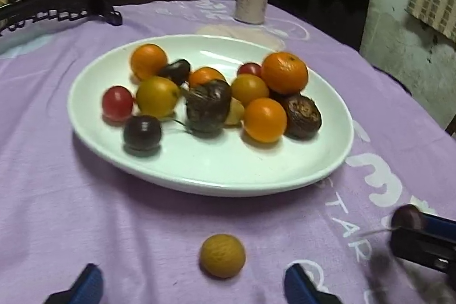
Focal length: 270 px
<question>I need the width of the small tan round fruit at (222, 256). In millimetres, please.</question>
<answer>~26 millimetres</answer>
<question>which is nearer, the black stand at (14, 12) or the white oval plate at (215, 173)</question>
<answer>The white oval plate</answer>
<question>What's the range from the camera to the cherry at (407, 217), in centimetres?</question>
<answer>~12.6 centimetres</answer>
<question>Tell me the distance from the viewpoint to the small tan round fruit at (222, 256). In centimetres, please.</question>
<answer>~14.2 centimetres</answer>
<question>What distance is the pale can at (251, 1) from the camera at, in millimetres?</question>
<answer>~439 millimetres</answer>
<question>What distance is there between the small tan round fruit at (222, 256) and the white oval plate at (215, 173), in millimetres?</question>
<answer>~72 millimetres</answer>
